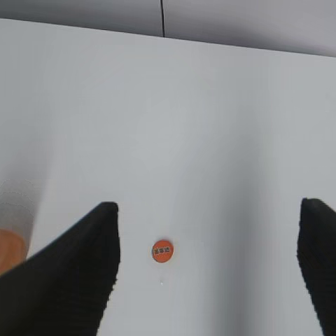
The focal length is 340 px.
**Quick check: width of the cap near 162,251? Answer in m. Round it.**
0.03

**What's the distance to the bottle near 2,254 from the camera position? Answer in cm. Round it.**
43

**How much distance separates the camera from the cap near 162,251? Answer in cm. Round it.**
49

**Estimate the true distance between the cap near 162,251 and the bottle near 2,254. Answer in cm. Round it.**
20

